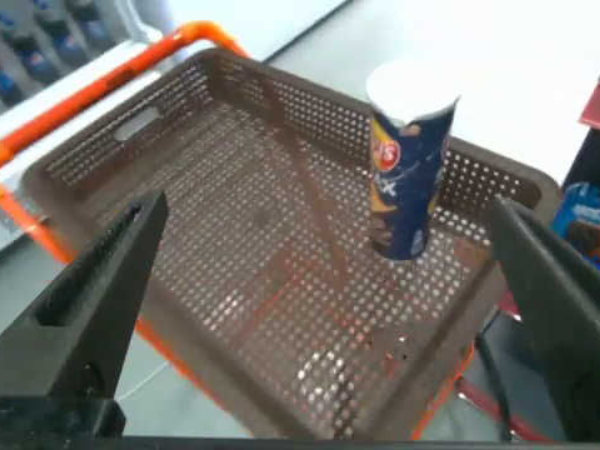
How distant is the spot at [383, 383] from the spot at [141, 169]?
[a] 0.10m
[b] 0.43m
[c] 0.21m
[b] 0.43m

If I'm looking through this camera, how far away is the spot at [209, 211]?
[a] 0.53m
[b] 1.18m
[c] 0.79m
[a] 0.53m

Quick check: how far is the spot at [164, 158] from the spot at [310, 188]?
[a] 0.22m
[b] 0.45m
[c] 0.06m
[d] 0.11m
[a] 0.22m

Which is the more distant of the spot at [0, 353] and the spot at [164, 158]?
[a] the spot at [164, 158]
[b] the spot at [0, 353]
[a] the spot at [164, 158]

